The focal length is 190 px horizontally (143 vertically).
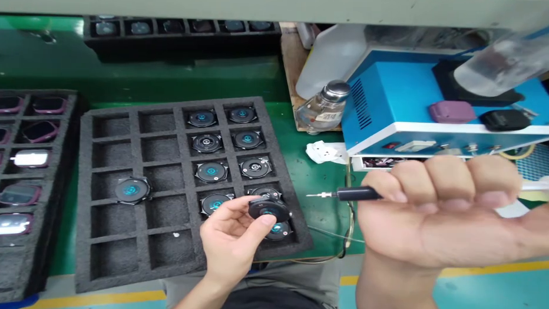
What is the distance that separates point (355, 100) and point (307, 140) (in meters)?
0.112

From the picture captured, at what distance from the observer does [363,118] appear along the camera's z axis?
334 mm

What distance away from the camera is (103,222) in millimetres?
234

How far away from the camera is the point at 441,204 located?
0.454ft

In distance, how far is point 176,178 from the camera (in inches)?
11.42

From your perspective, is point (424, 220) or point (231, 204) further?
point (231, 204)

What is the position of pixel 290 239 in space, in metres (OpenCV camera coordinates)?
(0.026, 0.169, 0.270)

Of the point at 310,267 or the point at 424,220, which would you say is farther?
the point at 310,267

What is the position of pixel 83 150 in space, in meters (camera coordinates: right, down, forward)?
(-0.302, -0.011, 0.271)

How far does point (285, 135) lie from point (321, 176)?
12.9 centimetres

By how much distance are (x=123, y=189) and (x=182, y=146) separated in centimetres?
12.3

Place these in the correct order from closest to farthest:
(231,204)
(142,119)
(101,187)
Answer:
(231,204), (101,187), (142,119)

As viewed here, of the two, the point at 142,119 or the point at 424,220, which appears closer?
the point at 424,220

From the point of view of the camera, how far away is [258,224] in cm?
19.2

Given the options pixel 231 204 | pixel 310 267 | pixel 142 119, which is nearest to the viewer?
pixel 231 204

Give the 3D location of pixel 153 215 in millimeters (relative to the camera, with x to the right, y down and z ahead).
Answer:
(-183, 121, 251)

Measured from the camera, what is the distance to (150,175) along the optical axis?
0.938ft

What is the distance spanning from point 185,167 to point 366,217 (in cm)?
25.7

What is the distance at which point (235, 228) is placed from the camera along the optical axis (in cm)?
22.1

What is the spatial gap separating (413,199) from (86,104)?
1.741 ft

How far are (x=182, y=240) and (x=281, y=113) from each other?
0.367m

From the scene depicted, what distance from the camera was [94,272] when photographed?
19.1 centimetres

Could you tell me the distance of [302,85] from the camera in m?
0.396
